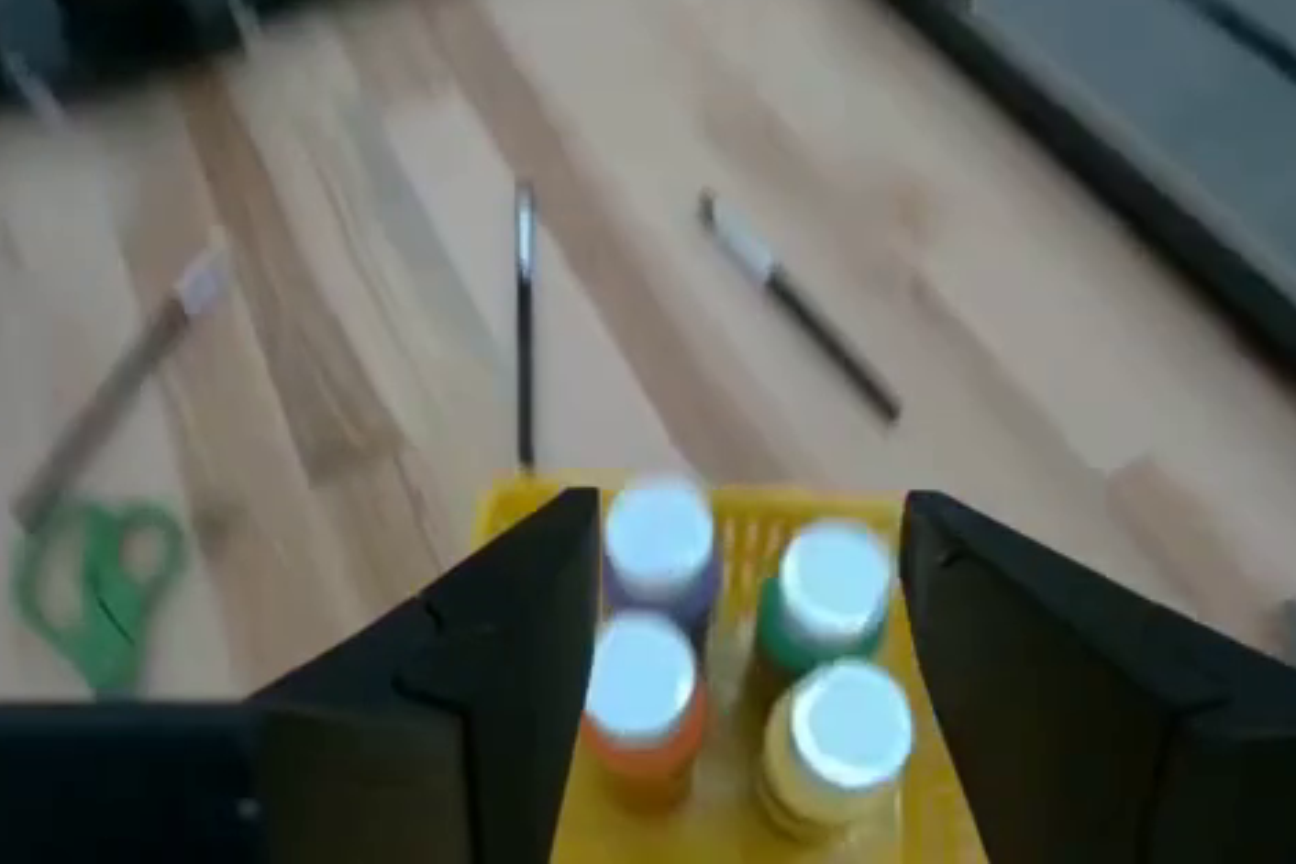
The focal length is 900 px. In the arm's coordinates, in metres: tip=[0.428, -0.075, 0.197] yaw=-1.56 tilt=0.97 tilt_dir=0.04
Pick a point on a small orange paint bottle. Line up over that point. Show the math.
Small orange paint bottle: pixel (648, 689)
Where the gripper would land: (726, 806)
Gap right in the image ≈ -0.018 m
Gap up in the image ≈ 0.008 m
Image right, in the arm's axes = (cos(yaw), sin(yaw)) = (cos(-1.56), sin(-1.56)) = (0.011, -1.000)
Image up, in the arm's axes = (-sin(yaw), cos(yaw)) = (1.000, 0.011)
Move = gap right · image right + gap up · image up = -0.018 · (0.011, -1.000) + 0.008 · (1.000, 0.011) = (0.008, 0.018) m
Goal = tip + move = (0.428, -0.075) + (0.008, 0.018) = (0.436, -0.057) m
Length of the move = √(0.008² + 0.018²) = 0.01970 m
Lined up before the move (within 0.02 m)? 0.01970 < 0.02, so yes
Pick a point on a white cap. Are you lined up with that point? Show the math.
White cap: pixel (659, 535)
Where the gripper would land: (726, 806)
Gap right in the image ≈ -0.017 m
Gap up in the image ≈ 0.045 m
Image right, in the arm's axes = (cos(yaw), sin(yaw)) = (cos(-1.56), sin(-1.56)) = (0.011, -1.000)
Image up, in the arm's axes = (-sin(yaw), cos(yaw)) = (1.000, 0.011)
Move = gap right · image right + gap up · image up = -0.017 · (0.011, -1.000) + 0.045 · (1.000, 0.011) = (0.045, 0.017) m
Goal = tip + move = (0.428, -0.075) + (0.045, 0.017) = (0.473, -0.058) m
Length of the move = √(0.045² + 0.017²) = 0.048 m
Lined up (within 0.02 m)? 0.048 ≥ 0.02, so no
